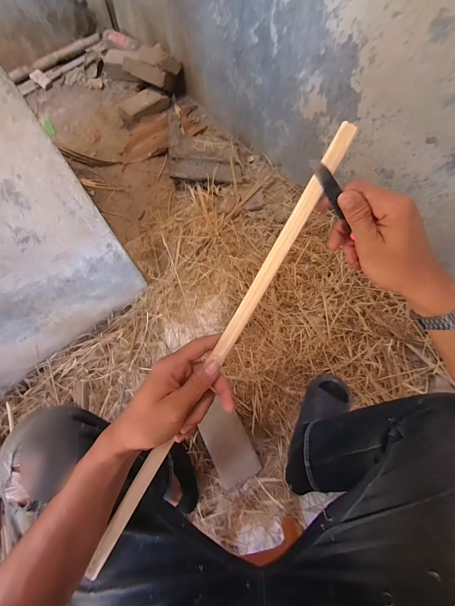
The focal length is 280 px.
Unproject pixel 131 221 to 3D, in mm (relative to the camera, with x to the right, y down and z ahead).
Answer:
(-367, -311, 1071)

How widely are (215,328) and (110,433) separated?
0.641 meters

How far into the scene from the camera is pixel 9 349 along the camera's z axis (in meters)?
0.716

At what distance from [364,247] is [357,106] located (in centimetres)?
67.4

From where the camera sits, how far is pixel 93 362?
862mm

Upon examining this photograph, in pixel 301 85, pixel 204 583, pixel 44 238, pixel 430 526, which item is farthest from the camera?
pixel 301 85

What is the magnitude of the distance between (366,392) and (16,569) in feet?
2.630

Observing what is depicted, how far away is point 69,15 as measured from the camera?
4.287ft

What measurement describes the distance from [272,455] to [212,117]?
4.465ft

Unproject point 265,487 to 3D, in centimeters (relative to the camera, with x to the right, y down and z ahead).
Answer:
(10.2, 48.6, 74.1)

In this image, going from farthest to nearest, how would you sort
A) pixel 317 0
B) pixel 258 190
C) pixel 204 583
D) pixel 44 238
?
pixel 258 190, pixel 317 0, pixel 44 238, pixel 204 583

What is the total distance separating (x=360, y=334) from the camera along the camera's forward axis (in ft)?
2.773

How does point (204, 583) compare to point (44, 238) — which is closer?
point (204, 583)

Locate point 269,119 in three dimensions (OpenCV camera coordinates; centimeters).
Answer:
(15.2, -66.5, 101.8)

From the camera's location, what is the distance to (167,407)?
279mm

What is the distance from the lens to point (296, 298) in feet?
2.879

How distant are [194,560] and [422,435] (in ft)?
1.219

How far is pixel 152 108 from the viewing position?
1244mm

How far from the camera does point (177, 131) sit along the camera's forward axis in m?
1.164

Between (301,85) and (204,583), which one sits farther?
(301,85)

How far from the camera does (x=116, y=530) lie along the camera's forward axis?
32.2 cm

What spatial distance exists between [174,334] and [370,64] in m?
0.866

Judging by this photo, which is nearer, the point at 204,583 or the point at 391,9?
the point at 204,583
